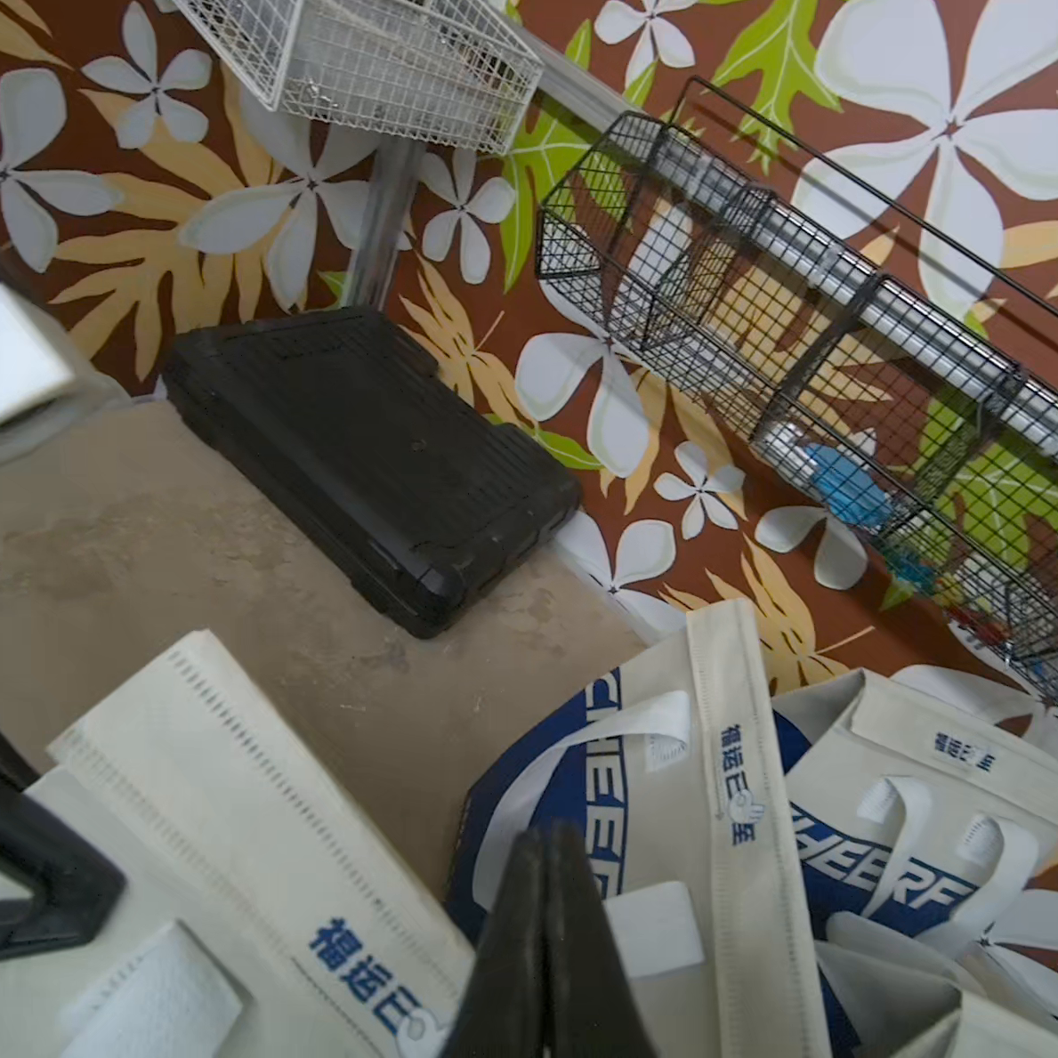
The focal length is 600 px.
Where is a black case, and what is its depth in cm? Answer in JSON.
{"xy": [422, 492], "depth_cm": 55.8}
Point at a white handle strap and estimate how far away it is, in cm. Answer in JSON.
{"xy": [659, 714], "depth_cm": 29.0}
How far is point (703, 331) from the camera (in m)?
0.52
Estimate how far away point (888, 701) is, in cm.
33.1
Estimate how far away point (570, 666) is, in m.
0.60
